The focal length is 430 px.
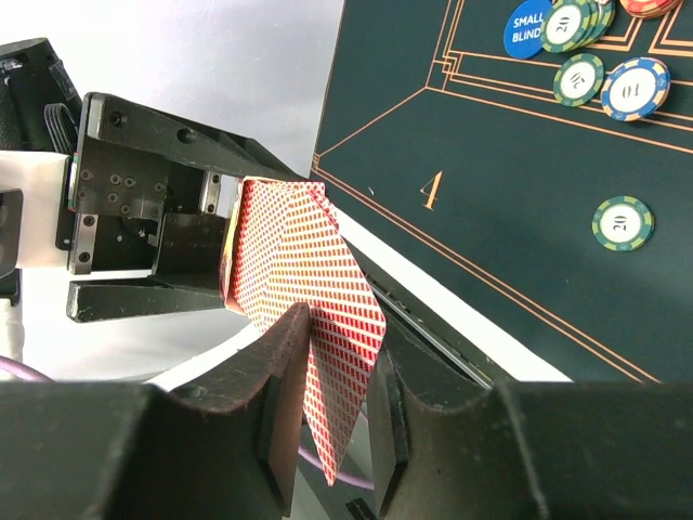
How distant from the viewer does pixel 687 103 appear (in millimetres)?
279

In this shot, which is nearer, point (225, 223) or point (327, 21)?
point (225, 223)

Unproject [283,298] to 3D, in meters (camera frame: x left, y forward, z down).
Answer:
(0.022, 0.152, 0.014)

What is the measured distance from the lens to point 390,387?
7.8 centimetres

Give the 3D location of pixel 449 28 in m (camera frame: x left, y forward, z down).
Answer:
(-0.111, 0.443, -0.241)

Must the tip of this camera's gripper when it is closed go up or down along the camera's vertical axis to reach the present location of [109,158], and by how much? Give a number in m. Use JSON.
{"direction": "up", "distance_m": 0.070}

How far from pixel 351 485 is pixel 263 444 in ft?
1.867

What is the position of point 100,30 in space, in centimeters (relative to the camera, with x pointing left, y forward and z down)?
(29.7, 51.2, -27.7)

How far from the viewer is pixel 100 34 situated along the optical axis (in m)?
0.514

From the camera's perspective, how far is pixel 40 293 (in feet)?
2.022

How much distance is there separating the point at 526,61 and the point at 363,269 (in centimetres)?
31.7

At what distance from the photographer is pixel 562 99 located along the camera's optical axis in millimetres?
344

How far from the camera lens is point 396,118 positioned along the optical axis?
0.519 metres

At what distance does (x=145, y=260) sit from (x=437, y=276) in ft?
1.027

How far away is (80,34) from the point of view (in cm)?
50.5

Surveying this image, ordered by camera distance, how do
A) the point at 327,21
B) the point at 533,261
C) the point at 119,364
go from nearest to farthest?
the point at 533,261, the point at 327,21, the point at 119,364

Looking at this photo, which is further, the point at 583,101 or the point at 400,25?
the point at 400,25

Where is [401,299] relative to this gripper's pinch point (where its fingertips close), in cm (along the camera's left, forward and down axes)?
(-7.3, 38.0, 3.2)

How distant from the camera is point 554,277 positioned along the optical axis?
0.359 m

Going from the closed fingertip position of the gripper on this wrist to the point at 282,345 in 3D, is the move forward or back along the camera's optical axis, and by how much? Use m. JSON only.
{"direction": "back", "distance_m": 0.048}

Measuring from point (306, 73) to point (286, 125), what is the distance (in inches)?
3.32

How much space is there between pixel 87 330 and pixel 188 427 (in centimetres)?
75.6

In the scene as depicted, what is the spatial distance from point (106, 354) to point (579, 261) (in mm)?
713

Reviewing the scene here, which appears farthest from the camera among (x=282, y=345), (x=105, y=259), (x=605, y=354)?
(x=605, y=354)

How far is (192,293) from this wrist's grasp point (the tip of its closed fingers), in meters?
0.124

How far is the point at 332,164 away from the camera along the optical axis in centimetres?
63.9
